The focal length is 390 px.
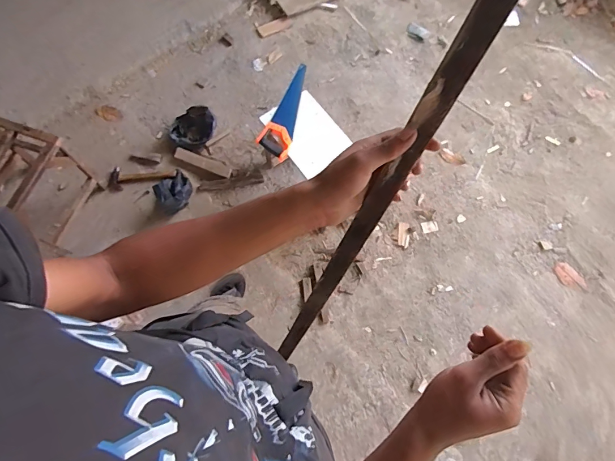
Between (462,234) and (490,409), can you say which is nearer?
(490,409)

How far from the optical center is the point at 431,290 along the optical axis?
59.97 inches

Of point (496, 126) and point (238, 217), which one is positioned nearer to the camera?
point (238, 217)

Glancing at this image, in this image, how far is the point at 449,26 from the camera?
75.77 inches

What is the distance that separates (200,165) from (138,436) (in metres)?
1.468

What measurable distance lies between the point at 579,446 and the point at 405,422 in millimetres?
1361

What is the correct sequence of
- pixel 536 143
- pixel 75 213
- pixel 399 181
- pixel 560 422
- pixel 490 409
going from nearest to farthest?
pixel 490 409, pixel 399 181, pixel 560 422, pixel 75 213, pixel 536 143

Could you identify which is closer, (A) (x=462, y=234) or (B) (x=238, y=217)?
(B) (x=238, y=217)

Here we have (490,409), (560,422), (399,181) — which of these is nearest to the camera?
(490,409)

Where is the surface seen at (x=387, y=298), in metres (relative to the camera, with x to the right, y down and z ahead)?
(0.307, 0.261, 1.507)

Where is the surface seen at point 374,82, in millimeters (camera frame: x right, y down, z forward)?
(299, -665, 1754)

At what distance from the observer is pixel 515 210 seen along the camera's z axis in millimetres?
1643

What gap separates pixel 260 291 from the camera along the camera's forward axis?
4.891 feet

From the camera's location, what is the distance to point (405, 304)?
150.4cm

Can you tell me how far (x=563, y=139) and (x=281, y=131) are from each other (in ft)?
4.245

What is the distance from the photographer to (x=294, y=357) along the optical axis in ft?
4.684

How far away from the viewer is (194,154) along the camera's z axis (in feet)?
5.320

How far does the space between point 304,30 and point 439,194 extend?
1.015m

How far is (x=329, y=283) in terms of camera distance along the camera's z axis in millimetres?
569

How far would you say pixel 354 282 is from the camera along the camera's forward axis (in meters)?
1.515

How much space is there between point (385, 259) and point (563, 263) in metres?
0.728

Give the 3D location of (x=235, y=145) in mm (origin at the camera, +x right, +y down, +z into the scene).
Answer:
(-310, -363, 1676)

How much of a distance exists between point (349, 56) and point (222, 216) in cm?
170.0
